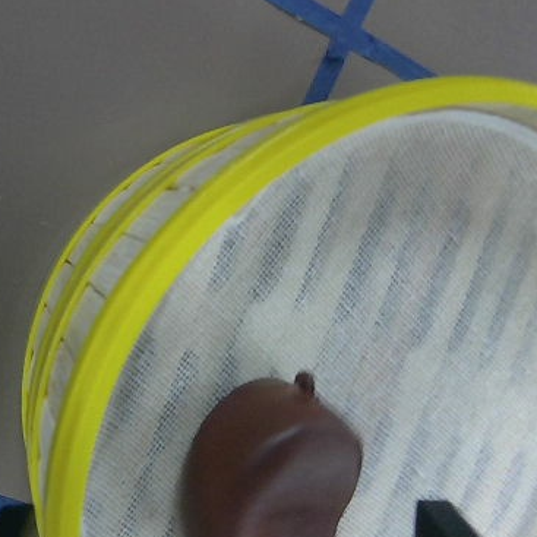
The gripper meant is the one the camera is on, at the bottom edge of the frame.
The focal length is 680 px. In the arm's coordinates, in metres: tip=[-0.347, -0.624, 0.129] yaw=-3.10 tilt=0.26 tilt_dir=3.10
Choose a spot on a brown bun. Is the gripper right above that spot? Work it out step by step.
Brown bun: pixel (271, 511)
Going straight down, the gripper lands at: (209, 506)
Error right in the image: about 0.014 m
Error up in the image: about -0.001 m
Image right, in the arm's axes = (cos(yaw), sin(yaw)) = (cos(-3.10), sin(-3.10)) = (-0.999, -0.042)
Image up, in the arm's axes = (-sin(yaw), cos(yaw)) = (0.042, -0.999)
Move = error right * image right + error up * image up = 0.014 * (-0.999, -0.042) + (-0.001) * (0.042, -0.999) = (-0.014, 0.000) m
Goal = tip + move = (-0.347, -0.624) + (-0.014, 0.000) = (-0.361, -0.624) m
Distance to move = sqrt((-0.014)^2 + 0.000^2) = 0.014 m
Lined up (within 0.02 m)? 0.014 < 0.02, so yes
